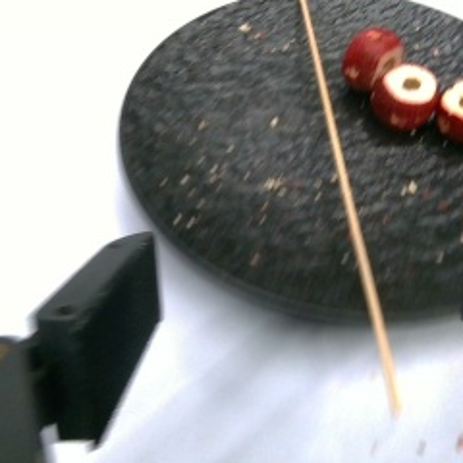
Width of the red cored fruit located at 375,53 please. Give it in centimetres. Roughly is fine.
I'd estimate 3 cm.
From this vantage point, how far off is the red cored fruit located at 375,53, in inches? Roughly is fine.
Roughly 8 in.
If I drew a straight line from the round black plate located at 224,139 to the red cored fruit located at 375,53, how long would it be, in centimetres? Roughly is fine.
Straight line: 8 cm.
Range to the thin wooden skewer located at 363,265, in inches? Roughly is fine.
About 6 in.
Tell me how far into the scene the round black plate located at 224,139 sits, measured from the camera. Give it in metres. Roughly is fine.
Looks like 0.20 m.
